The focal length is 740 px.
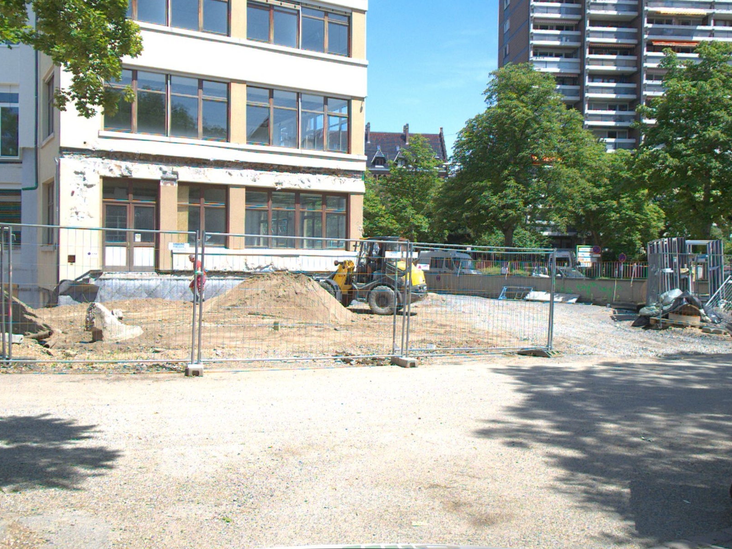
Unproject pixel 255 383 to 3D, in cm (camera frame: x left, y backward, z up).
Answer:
(151, -1015, -143)

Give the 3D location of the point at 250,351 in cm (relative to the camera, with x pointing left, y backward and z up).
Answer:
(207, -1328, -131)

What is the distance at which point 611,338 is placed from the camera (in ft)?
60.1

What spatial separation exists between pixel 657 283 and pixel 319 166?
15.9 metres

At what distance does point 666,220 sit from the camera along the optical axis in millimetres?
66633

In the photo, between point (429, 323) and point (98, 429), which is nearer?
point (98, 429)

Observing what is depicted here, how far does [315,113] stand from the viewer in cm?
3751

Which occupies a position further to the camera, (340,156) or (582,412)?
(340,156)

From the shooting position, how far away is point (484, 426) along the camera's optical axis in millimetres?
7503

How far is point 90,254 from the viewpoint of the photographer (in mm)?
28120

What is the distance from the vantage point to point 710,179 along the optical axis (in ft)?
117

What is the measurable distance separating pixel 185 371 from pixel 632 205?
51.1 meters

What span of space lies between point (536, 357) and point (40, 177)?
25747 mm

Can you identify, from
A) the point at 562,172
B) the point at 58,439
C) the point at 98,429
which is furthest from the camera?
the point at 562,172

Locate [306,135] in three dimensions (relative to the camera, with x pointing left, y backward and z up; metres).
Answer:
(3.16, -38.91, 7.02)

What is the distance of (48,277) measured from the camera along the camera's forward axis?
30.3 m

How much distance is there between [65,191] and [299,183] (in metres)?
9.78

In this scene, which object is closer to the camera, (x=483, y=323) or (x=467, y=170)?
(x=483, y=323)

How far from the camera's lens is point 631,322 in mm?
22144

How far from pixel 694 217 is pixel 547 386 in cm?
2684

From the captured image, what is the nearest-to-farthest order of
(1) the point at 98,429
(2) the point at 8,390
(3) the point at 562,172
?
(1) the point at 98,429 < (2) the point at 8,390 < (3) the point at 562,172

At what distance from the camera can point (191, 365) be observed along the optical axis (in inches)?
429

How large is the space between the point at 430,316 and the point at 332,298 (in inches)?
145
